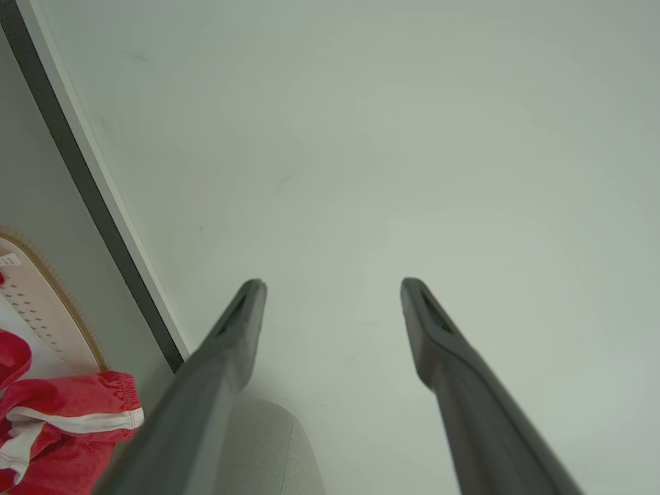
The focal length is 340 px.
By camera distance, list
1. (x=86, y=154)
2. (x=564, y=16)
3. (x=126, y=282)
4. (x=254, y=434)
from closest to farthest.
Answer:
(x=564, y=16) < (x=86, y=154) < (x=254, y=434) < (x=126, y=282)

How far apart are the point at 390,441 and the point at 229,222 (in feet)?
2.41

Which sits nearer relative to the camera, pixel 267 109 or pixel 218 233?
pixel 267 109

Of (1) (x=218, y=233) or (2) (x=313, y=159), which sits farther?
(1) (x=218, y=233)

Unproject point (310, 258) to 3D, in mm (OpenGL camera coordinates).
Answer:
(-36, -21, -633)

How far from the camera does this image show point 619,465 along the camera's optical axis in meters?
0.90

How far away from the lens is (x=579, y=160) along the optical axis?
0.52 metres

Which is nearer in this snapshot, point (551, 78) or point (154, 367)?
point (551, 78)

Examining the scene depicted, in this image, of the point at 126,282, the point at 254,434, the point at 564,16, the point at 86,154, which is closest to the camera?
the point at 564,16

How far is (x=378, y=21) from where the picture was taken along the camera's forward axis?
0.45 m

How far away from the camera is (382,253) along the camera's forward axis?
2.032 feet

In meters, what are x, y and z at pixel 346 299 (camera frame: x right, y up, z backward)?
(0.034, -0.105, -0.675)

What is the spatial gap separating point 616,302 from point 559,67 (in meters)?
0.46

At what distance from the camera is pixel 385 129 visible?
0.52 m

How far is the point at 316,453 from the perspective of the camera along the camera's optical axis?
95.0cm

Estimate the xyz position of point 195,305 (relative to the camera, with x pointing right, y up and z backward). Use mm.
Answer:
(-288, -125, -709)

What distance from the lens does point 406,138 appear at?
0.52m

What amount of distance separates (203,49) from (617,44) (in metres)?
0.56

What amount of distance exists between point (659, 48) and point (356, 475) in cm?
117.6

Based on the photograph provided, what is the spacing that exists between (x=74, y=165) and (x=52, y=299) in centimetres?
29.5

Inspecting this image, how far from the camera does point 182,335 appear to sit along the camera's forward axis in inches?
29.51

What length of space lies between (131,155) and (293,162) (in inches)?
10.81

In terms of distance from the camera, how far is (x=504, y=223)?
0.58 m
